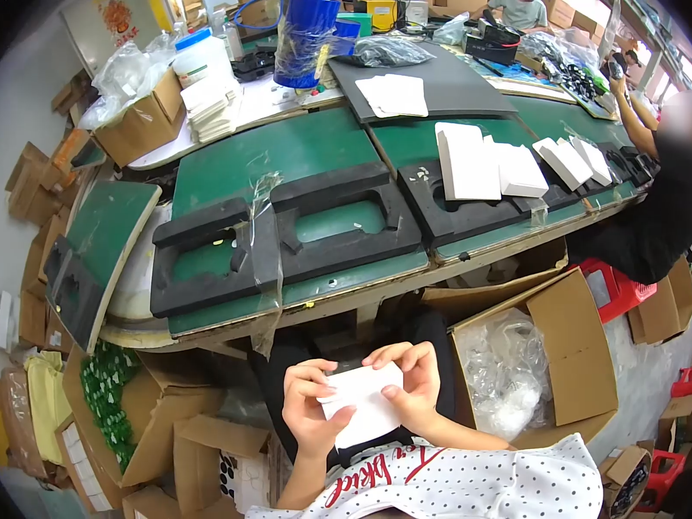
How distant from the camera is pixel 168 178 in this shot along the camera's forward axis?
0.54m

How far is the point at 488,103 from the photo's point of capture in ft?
1.54

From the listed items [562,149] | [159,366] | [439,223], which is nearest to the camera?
[439,223]

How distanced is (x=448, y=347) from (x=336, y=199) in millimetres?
432

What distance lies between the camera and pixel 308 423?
8.55 inches

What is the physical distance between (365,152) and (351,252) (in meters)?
0.22

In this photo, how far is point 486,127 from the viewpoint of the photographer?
18.61 inches

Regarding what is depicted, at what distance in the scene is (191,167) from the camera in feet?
1.54

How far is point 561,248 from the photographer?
92.6cm

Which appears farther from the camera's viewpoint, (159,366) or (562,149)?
(159,366)

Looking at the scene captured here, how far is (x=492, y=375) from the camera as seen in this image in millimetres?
805

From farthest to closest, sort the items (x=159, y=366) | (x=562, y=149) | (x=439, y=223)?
(x=159, y=366) > (x=562, y=149) > (x=439, y=223)

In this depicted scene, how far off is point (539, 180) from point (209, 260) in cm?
53.1

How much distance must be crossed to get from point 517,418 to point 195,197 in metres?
1.13

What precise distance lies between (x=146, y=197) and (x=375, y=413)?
1.913 feet

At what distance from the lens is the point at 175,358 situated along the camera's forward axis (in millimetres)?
724

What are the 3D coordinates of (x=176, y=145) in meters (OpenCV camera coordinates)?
(-0.414, -0.283, 0.508)

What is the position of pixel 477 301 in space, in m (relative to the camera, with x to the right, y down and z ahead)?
(0.356, 0.112, 0.649)

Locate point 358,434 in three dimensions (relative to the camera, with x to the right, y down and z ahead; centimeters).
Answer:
(1.4, 20.3, 26.0)

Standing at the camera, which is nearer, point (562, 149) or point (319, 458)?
point (319, 458)

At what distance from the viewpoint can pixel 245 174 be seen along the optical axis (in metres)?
0.44

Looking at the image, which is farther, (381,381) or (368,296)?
(368,296)

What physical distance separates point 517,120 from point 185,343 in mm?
887
